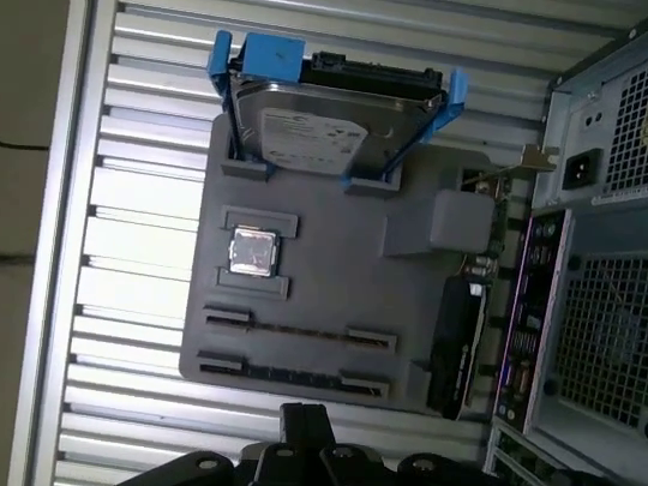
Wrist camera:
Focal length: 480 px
### please estimate depth for the processor chip
Use millimeters. Just the number.
353

### Tell me the width of the processor chip in the real world. Use millimeters. Just the number.
35

